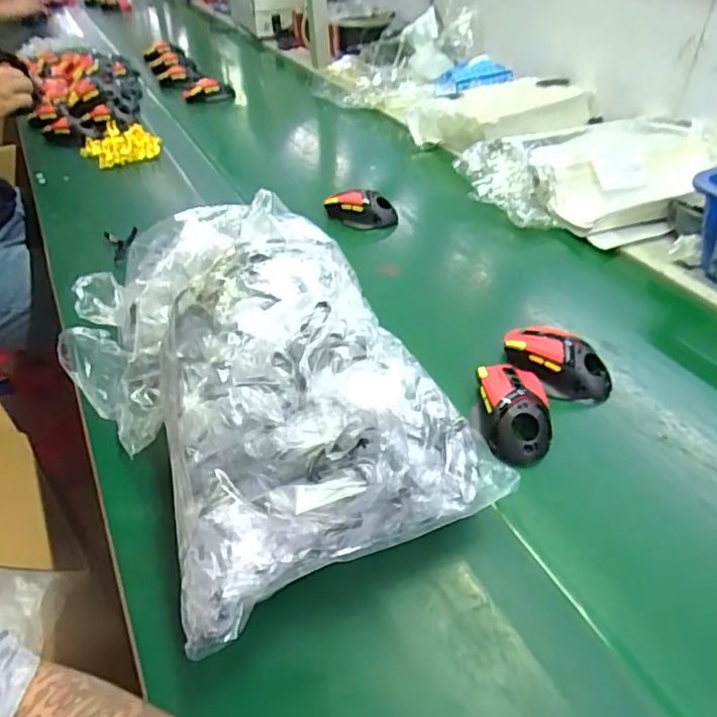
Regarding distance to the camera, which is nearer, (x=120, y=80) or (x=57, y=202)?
(x=57, y=202)

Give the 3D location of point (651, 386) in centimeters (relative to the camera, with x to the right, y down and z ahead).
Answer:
(29.9, 2.8, 59.4)

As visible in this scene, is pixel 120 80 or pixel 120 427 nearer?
pixel 120 427

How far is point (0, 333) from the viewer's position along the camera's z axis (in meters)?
1.019

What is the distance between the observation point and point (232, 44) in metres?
1.713

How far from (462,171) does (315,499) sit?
644 millimetres

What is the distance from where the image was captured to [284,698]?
0.403 metres

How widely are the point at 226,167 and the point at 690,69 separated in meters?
0.855

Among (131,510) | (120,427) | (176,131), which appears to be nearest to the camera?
(131,510)

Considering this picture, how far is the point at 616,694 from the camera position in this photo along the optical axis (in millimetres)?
381

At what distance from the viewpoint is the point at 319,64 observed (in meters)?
1.415

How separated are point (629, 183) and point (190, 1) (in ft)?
6.091

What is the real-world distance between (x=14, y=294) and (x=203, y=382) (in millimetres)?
762

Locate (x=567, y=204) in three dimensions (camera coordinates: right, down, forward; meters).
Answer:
(0.300, -0.221, 0.837)

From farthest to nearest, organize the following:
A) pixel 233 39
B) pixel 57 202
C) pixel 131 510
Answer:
1. pixel 233 39
2. pixel 57 202
3. pixel 131 510

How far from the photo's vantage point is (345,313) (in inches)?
19.74

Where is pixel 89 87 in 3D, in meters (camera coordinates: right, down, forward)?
(-0.543, -0.547, 1.175)

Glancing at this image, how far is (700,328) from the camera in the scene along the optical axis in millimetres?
746

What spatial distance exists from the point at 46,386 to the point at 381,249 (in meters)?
1.029

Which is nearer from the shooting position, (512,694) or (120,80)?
(512,694)

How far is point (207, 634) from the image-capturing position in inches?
15.22

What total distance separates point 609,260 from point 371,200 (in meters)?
0.343

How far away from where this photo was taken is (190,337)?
49.3 centimetres
